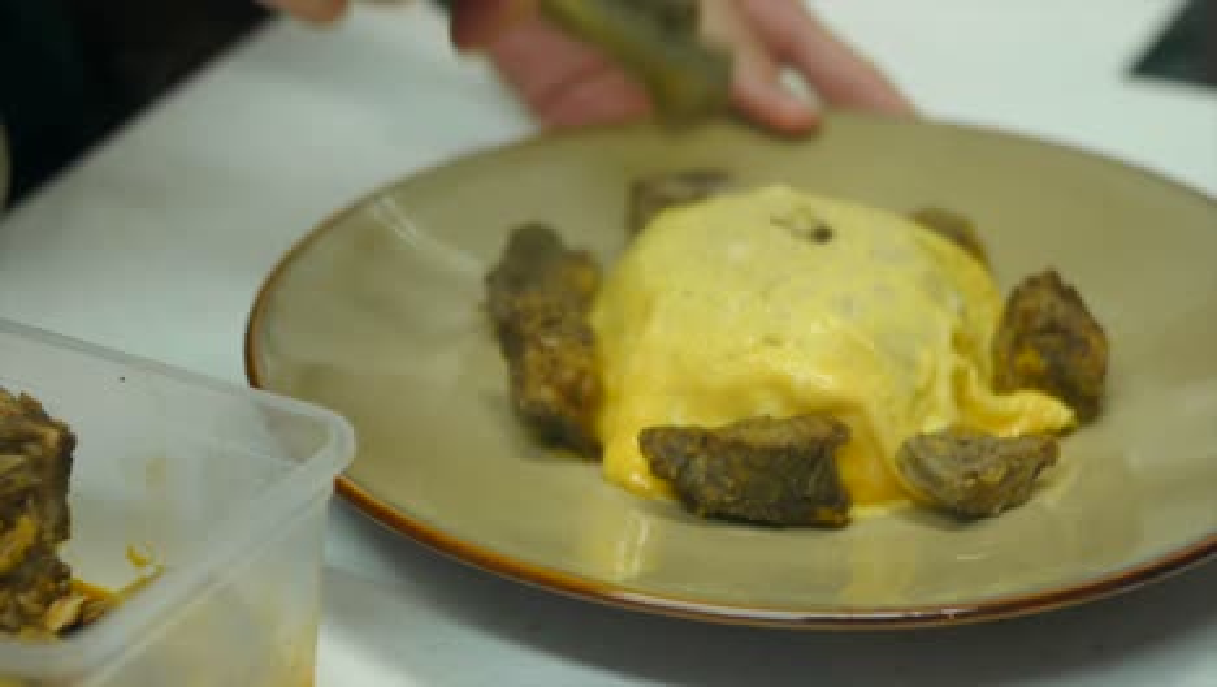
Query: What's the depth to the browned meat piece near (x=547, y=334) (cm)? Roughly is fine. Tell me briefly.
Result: The depth is 60 centimeters.
